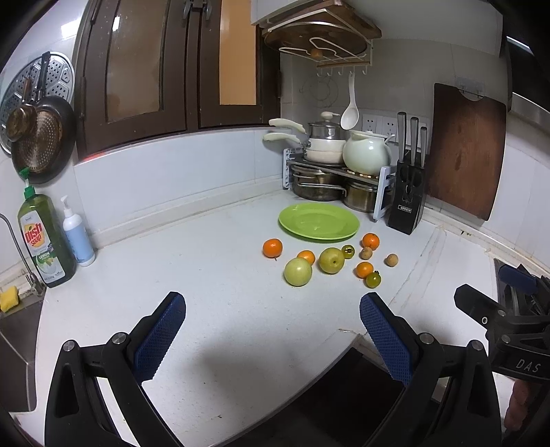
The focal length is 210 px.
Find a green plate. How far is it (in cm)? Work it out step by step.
Pixel: (314, 221)
Opposite edges: (278, 217), (359, 225)
Size in the image = √((359 - 278)² + (225 - 217)²) = 81 px
True size ≈ 21.9 cm
Distance = focal length · true size / size in the image = 210 · 21.9 / 81 = 56.8 cm
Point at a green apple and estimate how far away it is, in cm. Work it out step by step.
Pixel: (331, 260)
Opposite edges: (318, 260), (344, 260)
Size in the image = 344 - 318 = 26 px
True size ≈ 4.9 cm
Distance = focal length · true size / size in the image = 210 · 4.9 / 26 = 39.6 cm
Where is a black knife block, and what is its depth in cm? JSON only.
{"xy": [409, 197], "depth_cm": 49.4}
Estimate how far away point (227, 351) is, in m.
0.250
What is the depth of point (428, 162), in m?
0.460
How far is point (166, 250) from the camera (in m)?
0.462
